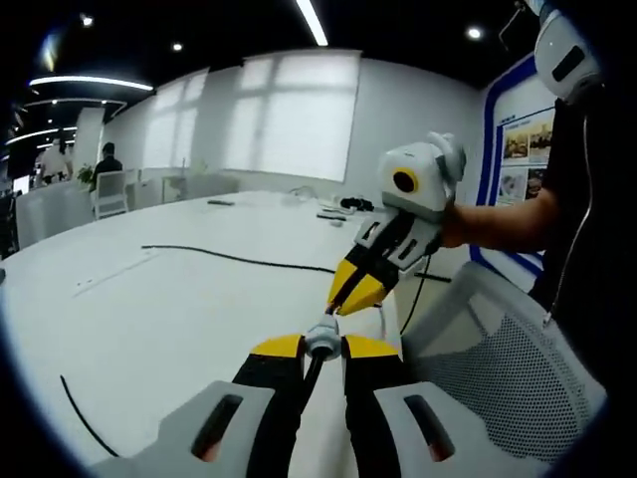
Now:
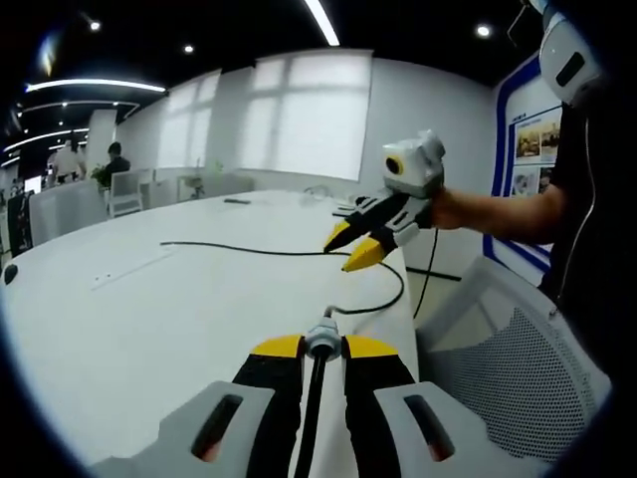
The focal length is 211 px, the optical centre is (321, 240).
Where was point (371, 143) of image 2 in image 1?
[357, 145]
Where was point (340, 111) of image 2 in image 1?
[327, 111]
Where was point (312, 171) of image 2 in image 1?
[296, 172]
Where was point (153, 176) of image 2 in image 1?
[139, 177]
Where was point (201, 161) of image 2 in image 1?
[186, 162]
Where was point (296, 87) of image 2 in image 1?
[282, 86]
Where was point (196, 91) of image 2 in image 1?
[183, 89]
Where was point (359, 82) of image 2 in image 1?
[347, 82]
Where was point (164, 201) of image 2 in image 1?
[149, 202]
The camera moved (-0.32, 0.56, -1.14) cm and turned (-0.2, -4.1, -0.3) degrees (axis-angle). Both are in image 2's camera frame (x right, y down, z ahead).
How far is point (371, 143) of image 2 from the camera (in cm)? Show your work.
Match in image 1: (357, 145)
Lens distortion: too large to triangulate
Depth ≈ 228.0 cm
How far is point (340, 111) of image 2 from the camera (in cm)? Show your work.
Match in image 1: (327, 111)
Lens distortion: too large to triangulate
Depth ≈ 225.7 cm
